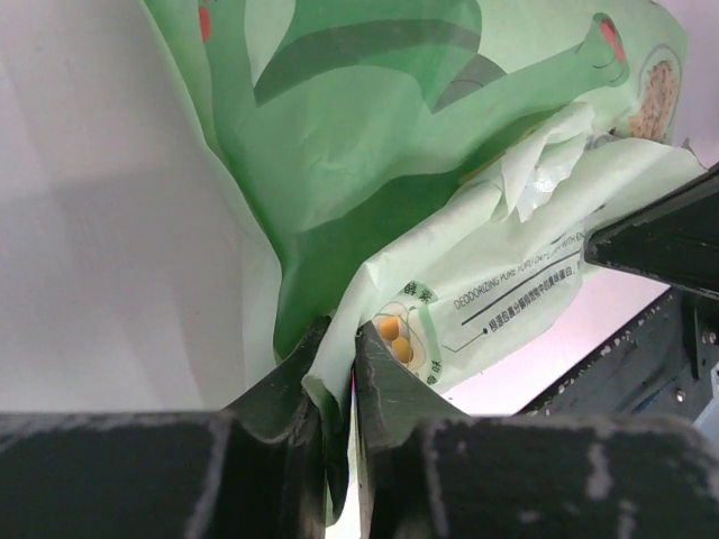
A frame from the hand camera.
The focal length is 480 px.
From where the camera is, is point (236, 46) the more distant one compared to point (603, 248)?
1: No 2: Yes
1
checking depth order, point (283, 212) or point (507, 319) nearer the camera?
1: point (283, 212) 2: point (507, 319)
1
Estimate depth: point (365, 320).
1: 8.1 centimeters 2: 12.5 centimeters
2
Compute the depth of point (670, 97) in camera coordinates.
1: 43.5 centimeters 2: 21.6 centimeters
2
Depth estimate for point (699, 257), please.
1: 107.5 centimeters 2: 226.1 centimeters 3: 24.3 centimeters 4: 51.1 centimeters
3
